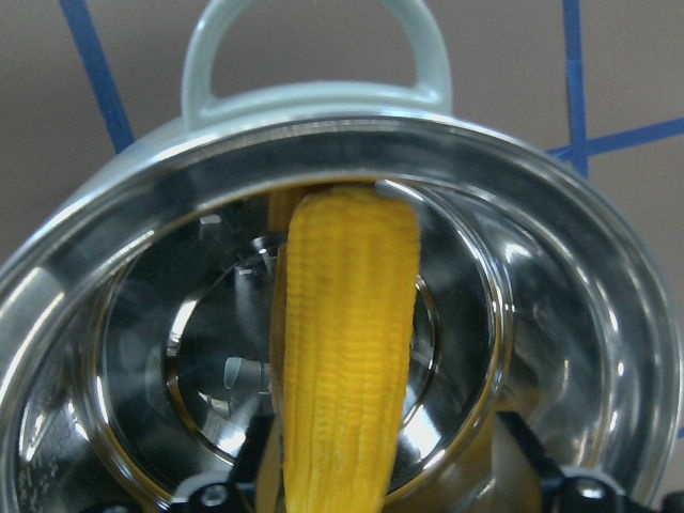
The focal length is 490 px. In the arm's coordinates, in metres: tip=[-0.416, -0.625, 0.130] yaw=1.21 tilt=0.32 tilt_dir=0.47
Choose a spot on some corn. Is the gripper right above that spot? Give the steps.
Corn: at (353, 241)
Going straight down, the gripper lands at: (368, 407)
Offset right in the picture ≈ -0.005 m
Offset up in the picture ≈ 0.061 m
Picture right, in the arm's axes = (cos(yaw), sin(yaw)) = (cos(1.21), sin(1.21)) = (0.353, 0.936)
Picture up, in the arm's axes = (-sin(yaw), cos(yaw)) = (-0.936, 0.353)
Move = offset right × picture right + offset up × picture up = -0.005 × (0.353, 0.936) + 0.061 × (-0.936, 0.353) = (-0.059, 0.017) m
Goal = tip + move = (-0.416, -0.625) + (-0.059, 0.017) = (-0.475, -0.608) m
Length of the move = √((-0.059)² + 0.017²) = 0.061 m
Lined up (within 0.02 m)? 0.061 ≥ 0.02, so no
